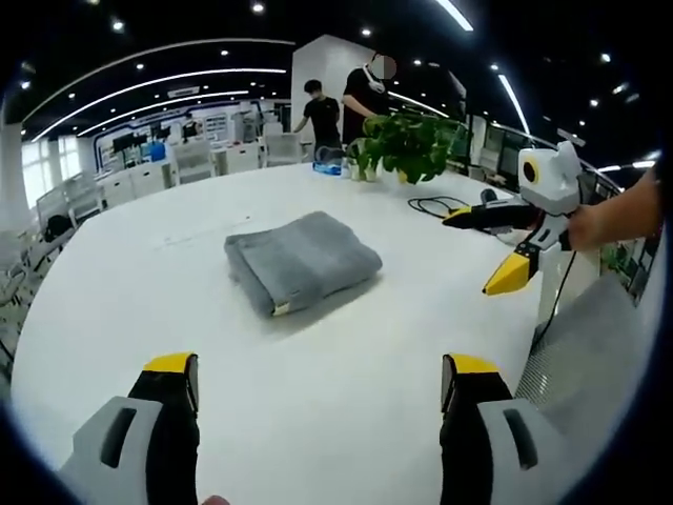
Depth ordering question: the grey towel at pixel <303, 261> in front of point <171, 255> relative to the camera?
Yes
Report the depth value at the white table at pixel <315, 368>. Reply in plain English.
The white table at pixel <315, 368> is at a depth of 202 millimeters.
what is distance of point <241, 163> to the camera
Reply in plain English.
Point <241, 163> is at a depth of 2344 millimeters.
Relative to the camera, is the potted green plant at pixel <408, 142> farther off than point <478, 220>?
Yes
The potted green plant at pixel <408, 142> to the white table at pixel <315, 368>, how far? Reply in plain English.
The vector from the potted green plant at pixel <408, 142> to the white table at pixel <315, 368> has a length of 689 millimeters.
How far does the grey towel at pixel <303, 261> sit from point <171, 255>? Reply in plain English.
Measured in 3D, the distance from point <171, 255> to the grey towel at pixel <303, 261> is 279 millimeters.
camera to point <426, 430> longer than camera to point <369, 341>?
No
